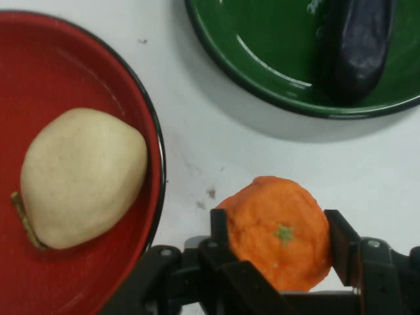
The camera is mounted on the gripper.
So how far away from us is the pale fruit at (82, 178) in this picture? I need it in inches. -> Approx. 8.9in
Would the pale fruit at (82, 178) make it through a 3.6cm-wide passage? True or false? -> False
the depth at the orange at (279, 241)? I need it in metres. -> Approx. 0.159m
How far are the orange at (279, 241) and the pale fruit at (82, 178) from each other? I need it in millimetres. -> Approx. 122mm
